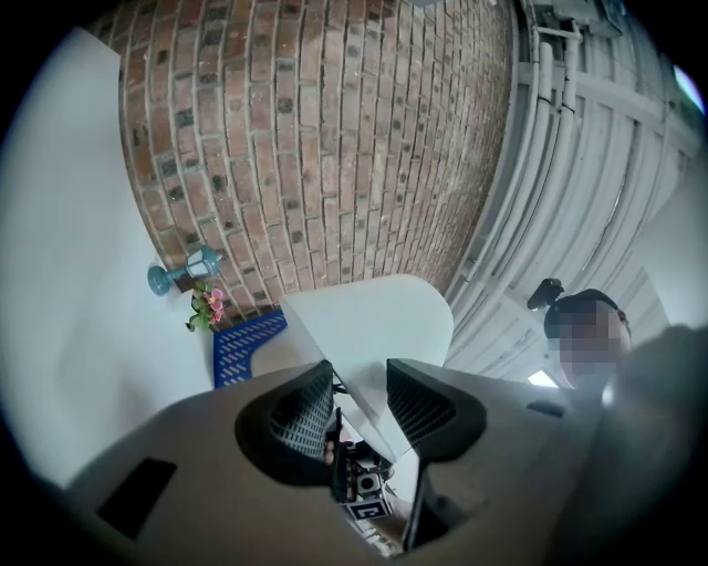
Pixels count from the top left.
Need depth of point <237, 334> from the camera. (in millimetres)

506 millimetres

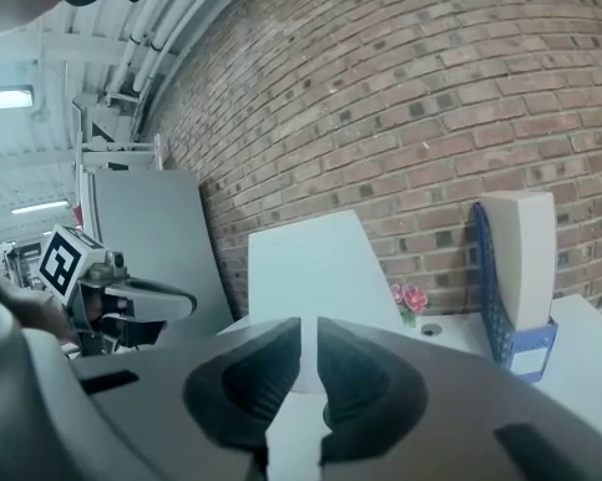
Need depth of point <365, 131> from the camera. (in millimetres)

469 millimetres

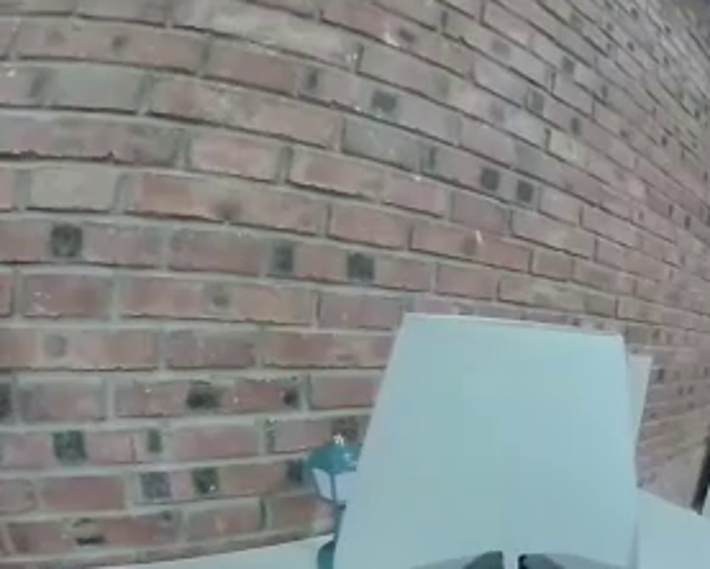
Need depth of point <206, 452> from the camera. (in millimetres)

495 millimetres

